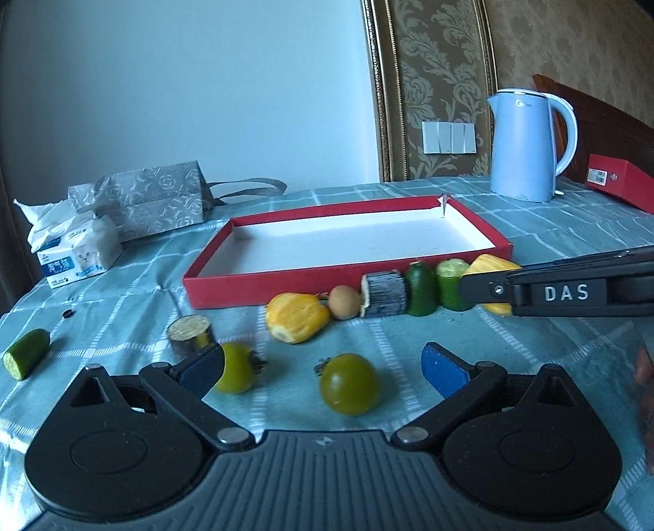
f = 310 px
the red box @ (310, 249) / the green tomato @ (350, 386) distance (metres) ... 0.233
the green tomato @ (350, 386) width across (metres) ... 0.032
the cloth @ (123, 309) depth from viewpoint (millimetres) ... 285
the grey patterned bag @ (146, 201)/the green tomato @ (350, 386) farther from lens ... grey patterned bag
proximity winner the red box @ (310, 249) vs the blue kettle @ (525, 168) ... red box
